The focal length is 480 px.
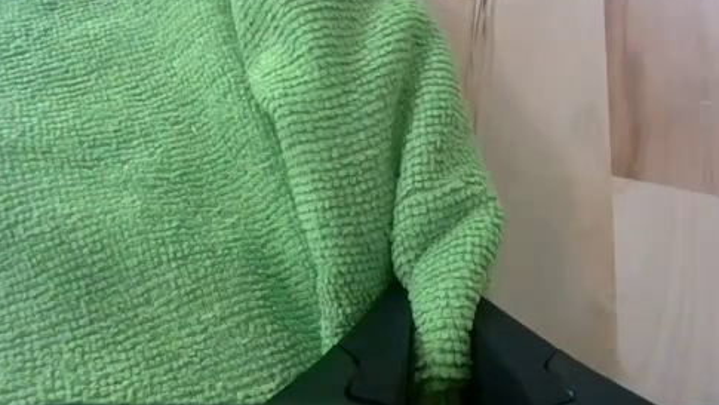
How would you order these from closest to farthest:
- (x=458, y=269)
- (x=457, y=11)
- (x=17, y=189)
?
(x=458, y=269) → (x=17, y=189) → (x=457, y=11)

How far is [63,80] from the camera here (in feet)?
0.40

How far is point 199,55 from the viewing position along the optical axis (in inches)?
4.94

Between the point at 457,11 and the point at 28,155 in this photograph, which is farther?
the point at 457,11

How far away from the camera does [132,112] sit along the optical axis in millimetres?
120

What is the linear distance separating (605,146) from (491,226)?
0.05 m

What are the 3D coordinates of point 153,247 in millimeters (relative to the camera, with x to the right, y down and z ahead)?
(-44, 10, 107)

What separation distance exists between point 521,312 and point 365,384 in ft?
0.18

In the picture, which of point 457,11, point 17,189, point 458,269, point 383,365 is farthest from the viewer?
point 457,11

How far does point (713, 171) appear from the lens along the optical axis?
122 millimetres

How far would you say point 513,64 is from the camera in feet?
0.43

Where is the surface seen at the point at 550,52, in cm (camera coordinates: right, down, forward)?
(5.4, -4.2, 13.4)

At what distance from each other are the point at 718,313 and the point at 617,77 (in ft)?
0.22

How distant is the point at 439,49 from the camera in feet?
0.36

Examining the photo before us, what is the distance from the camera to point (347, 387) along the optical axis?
62 mm

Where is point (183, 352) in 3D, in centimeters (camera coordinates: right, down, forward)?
(-3.6, 3.1, 9.9)

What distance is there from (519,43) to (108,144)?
0.359 feet

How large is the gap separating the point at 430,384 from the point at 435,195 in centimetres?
3.7

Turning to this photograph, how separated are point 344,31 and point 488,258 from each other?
0.06 metres

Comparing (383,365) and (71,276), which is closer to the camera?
(383,365)

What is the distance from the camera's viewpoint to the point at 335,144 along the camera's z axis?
0.10m

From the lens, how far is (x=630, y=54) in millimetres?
135
